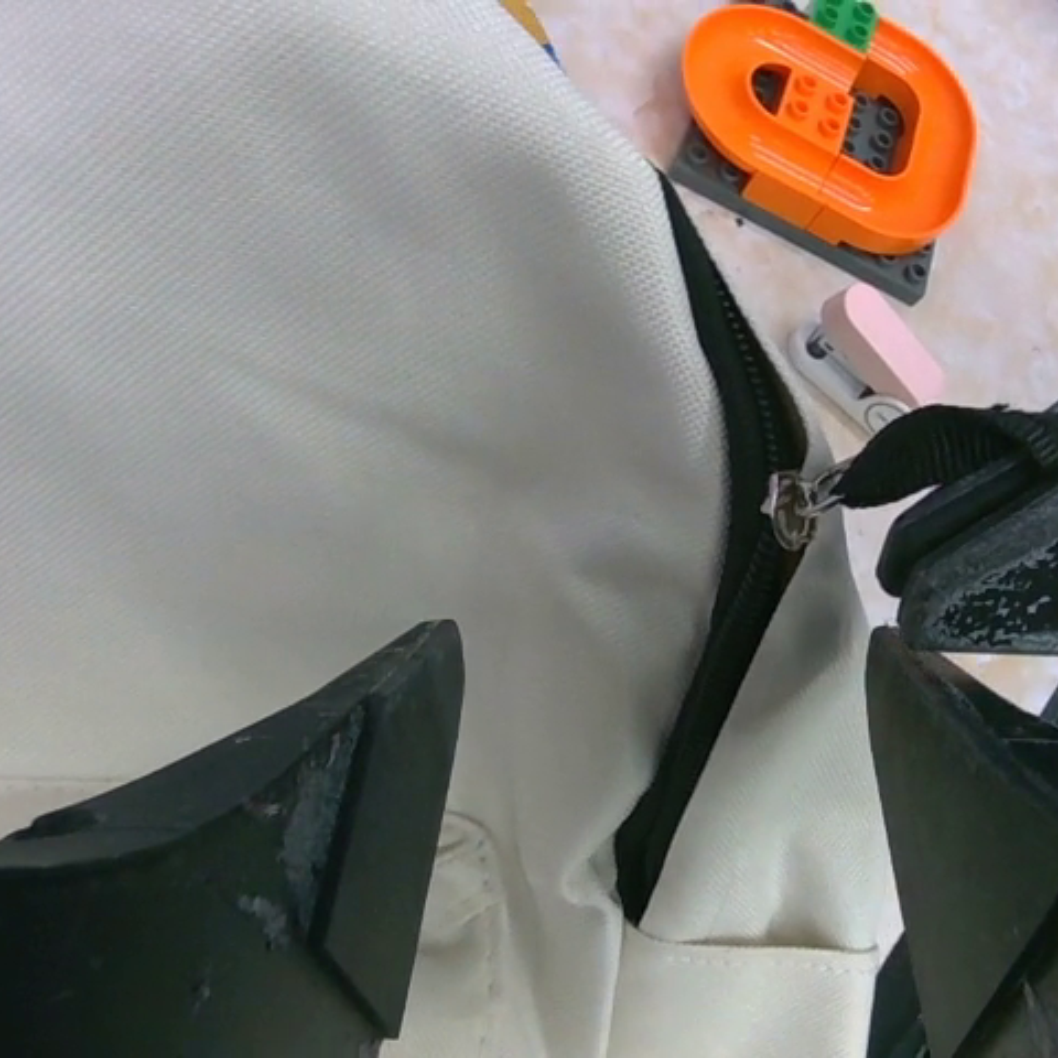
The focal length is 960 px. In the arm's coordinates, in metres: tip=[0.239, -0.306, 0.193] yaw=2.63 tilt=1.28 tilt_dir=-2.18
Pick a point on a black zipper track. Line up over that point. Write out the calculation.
Black zipper track: pixel (761, 419)
Going straight down, the gripper lands at: (644, 661)
Gap right in the picture ~ 0.002 m
Gap up in the picture ~ 0.024 m
Picture right, in the arm's axes = (cos(yaw), sin(yaw)) = (cos(2.63), sin(2.63)) = (-0.872, 0.490)
Picture up, in the arm's axes = (-sin(yaw), cos(yaw)) = (-0.490, -0.872)
Move = gap right * picture right + gap up * picture up = 0.002 * (-0.872, 0.490) + 0.024 * (-0.490, -0.872) = (-0.014, -0.020) m
Target = tip + move = (0.239, -0.306) + (-0.014, -0.020) = (0.225, -0.326) m
Length of the move = sqrt((-0.014)**2 + (-0.020)**2) = 0.024 m
Already lined up (within 0.02 m)? 0.024 >= 0.02, so no
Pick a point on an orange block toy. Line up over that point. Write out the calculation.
Orange block toy: pixel (825, 148)
Going straight down, the gripper lands at: (644, 661)
Gap right in the picture ~ 0.124 m
Gap up in the picture ~ 0.270 m
Picture right, in the arm's axes = (cos(yaw), sin(yaw)) = (cos(2.63), sin(2.63)) = (-0.872, 0.490)
Picture up, in the arm's axes = (-sin(yaw), cos(yaw)) = (-0.490, -0.872)
Move = gap right * picture right + gap up * picture up = 0.124 * (-0.872, 0.490) + 0.270 * (-0.490, -0.872) = (-0.240, -0.175) m
Target = tip + move = (0.239, -0.306) + (-0.240, -0.175) = (-0.001, -0.481) m
Length of the move = sqrt((-0.240)**2 + (-0.175)**2) = 0.297 m
Already lined up (within 0.02 m)? 0.297 >= 0.02, so no
